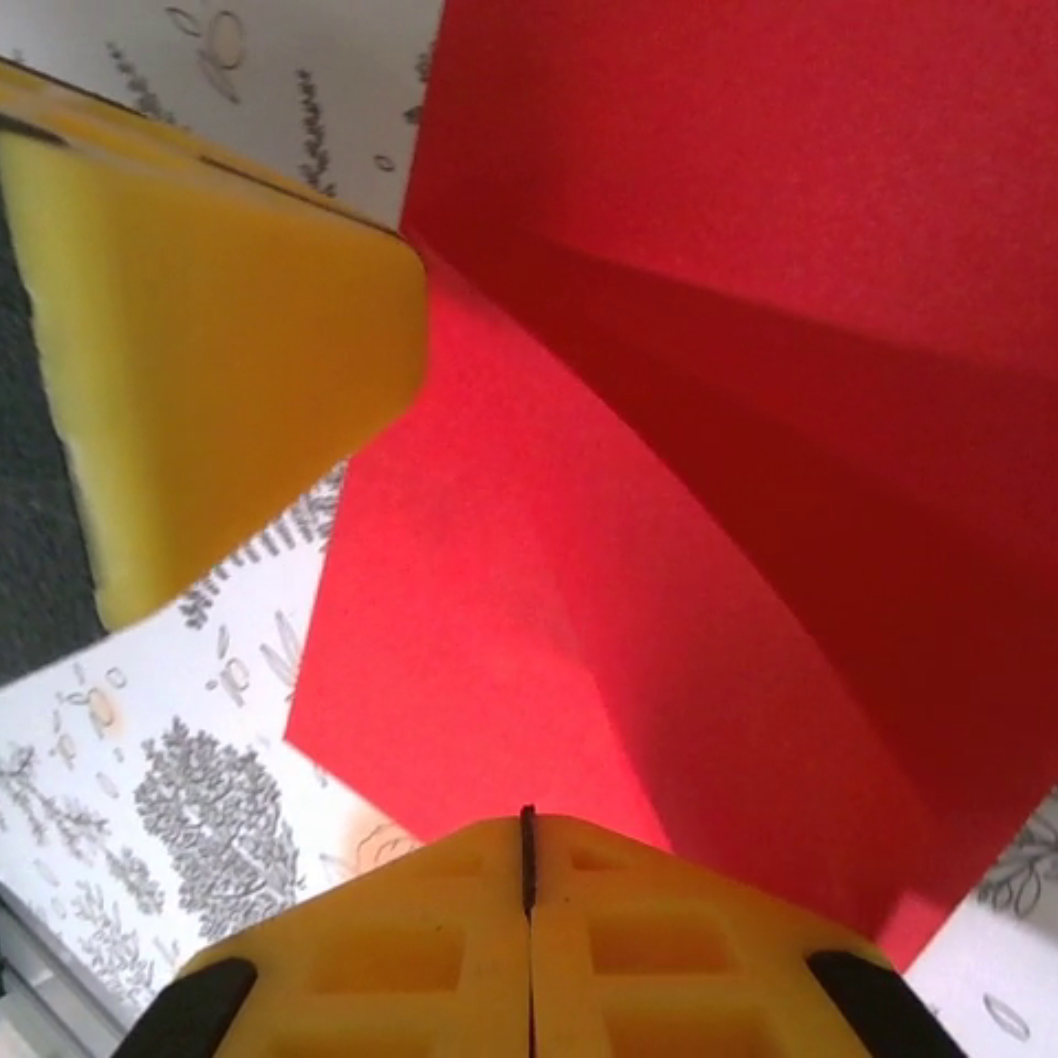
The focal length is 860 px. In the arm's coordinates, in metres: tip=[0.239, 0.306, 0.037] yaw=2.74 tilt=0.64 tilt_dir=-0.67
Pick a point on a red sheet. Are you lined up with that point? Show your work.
Red sheet: at (768, 541)
Going straight down, the gripper lands at: (635, 756)
Offset right in the image ≈ 0.016 m
Offset up in the image ≈ 0.032 m
Image right, in the arm's axes = (cos(yaw), sin(yaw)) = (cos(2.74), sin(2.74)) = (-0.920, 0.391)
Image up, in the arm's axes = (-sin(yaw), cos(yaw)) = (-0.391, -0.920)
Move = offset right × image right + offset up × image up = 0.016 × (-0.920, 0.391) + 0.032 × (-0.391, -0.920) = (-0.027, -0.023) m
Goal = tip + move = (0.239, 0.306) + (-0.027, -0.023) = (0.212, 0.283) m
Length of the move = √((-0.027)² + (-0.023)²) = 0.035 m
Lined up (within 0.02 m)? 0.035 ≥ 0.02, so no
